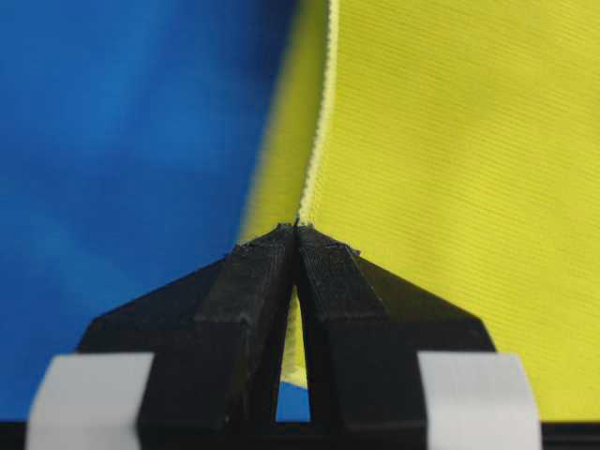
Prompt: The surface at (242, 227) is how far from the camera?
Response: 200 millimetres.

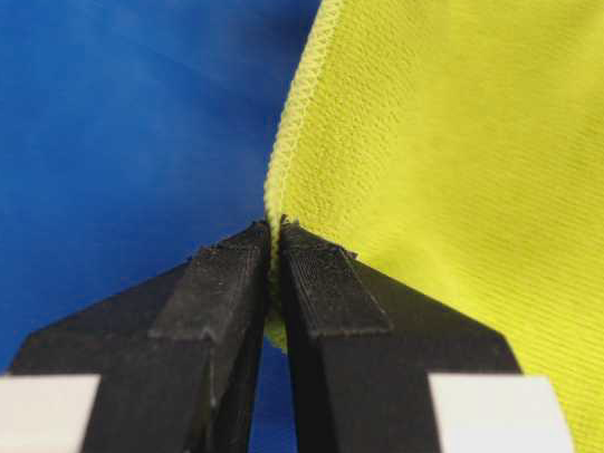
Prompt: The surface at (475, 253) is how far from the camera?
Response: 192 millimetres.

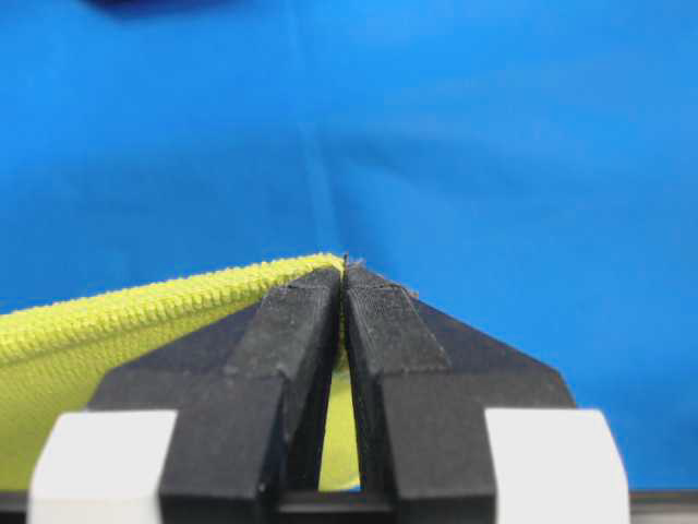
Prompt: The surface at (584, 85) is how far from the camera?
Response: 310 millimetres.

